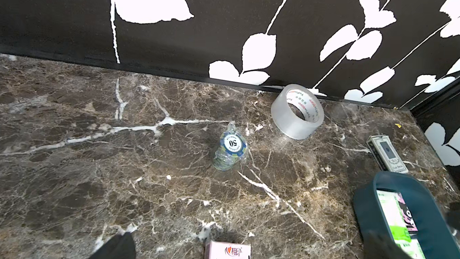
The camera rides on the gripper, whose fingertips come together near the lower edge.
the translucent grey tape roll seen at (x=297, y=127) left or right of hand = right
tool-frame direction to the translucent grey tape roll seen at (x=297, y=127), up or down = down
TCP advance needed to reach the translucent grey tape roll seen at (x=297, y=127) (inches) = 12.5
